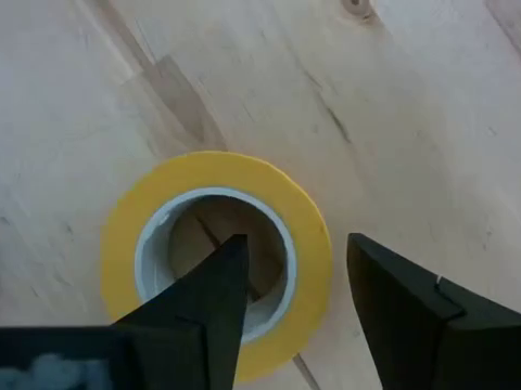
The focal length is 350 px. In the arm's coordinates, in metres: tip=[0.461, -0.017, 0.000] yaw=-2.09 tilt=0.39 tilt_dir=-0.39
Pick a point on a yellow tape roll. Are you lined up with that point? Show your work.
Yellow tape roll: at (306, 249)
Spot straight below the gripper: (307, 255)
Offset right in the picture ≈ -0.001 m
Offset up in the picture ≈ 0.003 m
Picture right, in the arm's axes = (cos(yaw), sin(yaw)) = (cos(-2.09), sin(-2.09)) = (-0.496, -0.868)
Picture up, in the arm's axes = (-sin(yaw), cos(yaw)) = (0.868, -0.496)
Move = offset right × picture right + offset up × picture up = -0.001 × (-0.496, -0.868) + 0.003 × (0.868, -0.496) = (0.003, -0.001) m
Target = tip + move = (0.461, -0.017) + (0.003, -0.001) = (0.464, -0.018) m
Length of the move = √(0.003² + (-0.001)²) = 0.003 m
Lined up (within 0.02 m)? 0.003 < 0.02, so yes
